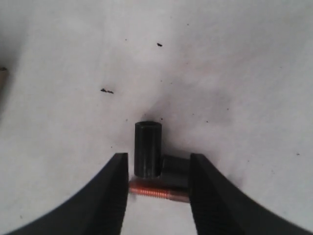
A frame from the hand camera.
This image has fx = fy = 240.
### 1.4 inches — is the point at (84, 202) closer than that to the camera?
no

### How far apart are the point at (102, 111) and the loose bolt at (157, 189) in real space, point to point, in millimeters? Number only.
57

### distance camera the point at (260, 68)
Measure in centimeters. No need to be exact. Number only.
14

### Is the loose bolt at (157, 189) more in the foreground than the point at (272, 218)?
no

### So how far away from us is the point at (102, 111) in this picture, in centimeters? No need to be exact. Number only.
15

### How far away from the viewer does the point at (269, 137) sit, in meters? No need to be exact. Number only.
0.14

